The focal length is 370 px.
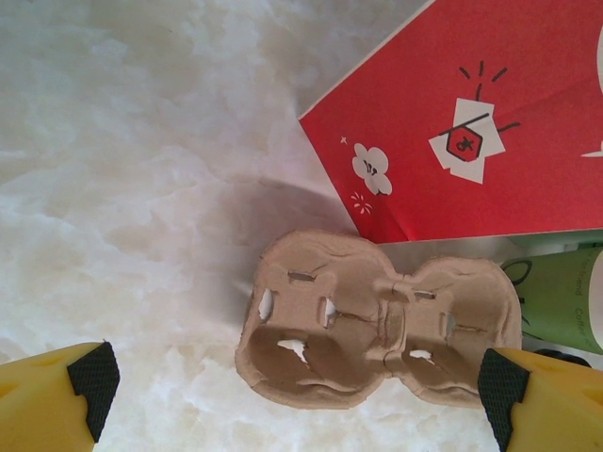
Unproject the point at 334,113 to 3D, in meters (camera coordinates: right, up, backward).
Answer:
(0.025, 0.074, -0.238)

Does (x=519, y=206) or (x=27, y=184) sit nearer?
(x=519, y=206)

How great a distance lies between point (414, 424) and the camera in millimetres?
288

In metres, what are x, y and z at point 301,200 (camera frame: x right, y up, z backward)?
(0.004, 0.021, -0.269)

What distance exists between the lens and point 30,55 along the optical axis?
0.210 metres

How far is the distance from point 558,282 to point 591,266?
2.4 cm

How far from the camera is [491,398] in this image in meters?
0.090

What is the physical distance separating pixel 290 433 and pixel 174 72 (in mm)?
252

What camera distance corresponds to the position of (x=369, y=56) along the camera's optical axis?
0.191m

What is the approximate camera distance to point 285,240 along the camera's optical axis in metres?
0.208

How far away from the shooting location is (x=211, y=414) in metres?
0.229

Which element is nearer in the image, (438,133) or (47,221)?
(438,133)

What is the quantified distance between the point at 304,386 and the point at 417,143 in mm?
147

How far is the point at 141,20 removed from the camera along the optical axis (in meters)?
0.237

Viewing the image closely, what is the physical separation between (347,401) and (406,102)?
170mm

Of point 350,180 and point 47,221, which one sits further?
point 350,180

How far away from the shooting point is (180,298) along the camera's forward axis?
0.752ft

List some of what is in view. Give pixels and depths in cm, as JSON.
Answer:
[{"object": "carrier", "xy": [377, 325], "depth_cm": 24.9}]
